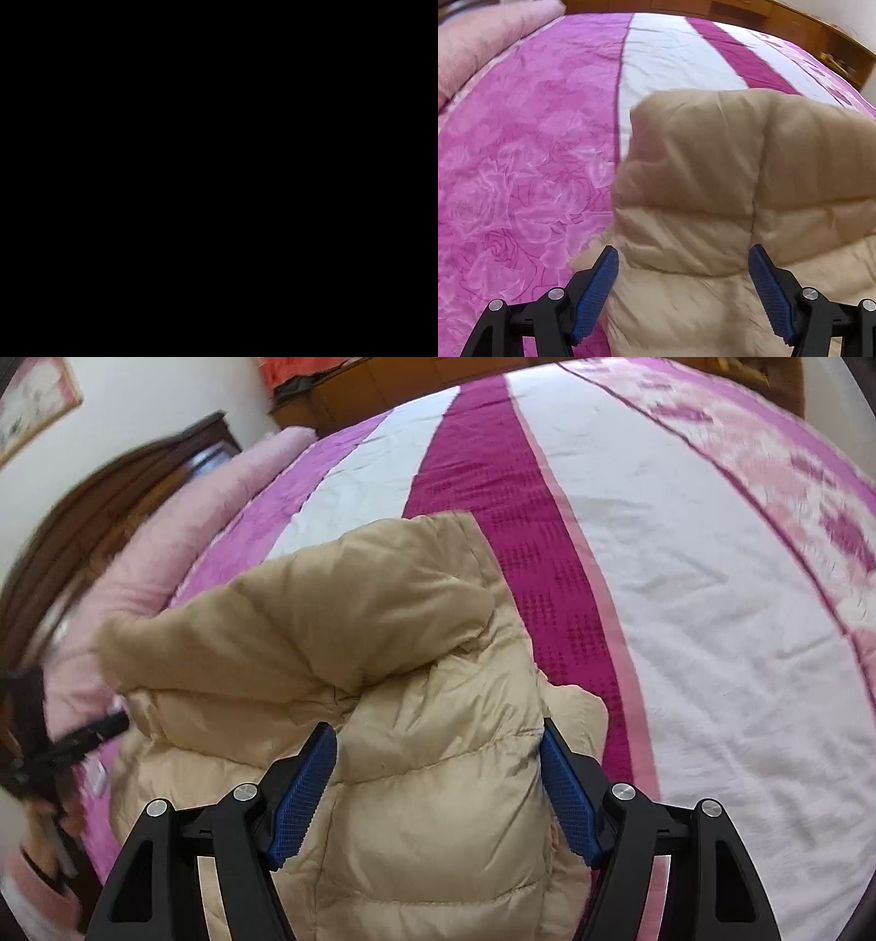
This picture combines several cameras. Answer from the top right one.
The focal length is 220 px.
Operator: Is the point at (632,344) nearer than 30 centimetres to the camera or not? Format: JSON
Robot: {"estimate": true}
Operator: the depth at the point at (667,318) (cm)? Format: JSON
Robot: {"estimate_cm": 11.6}
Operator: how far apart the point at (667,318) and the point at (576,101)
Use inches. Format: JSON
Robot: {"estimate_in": 14.0}
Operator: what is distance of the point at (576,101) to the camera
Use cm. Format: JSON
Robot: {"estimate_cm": 35.6}
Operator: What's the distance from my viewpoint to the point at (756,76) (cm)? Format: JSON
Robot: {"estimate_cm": 50.6}
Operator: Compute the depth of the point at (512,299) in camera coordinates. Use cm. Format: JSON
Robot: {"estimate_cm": 15.7}
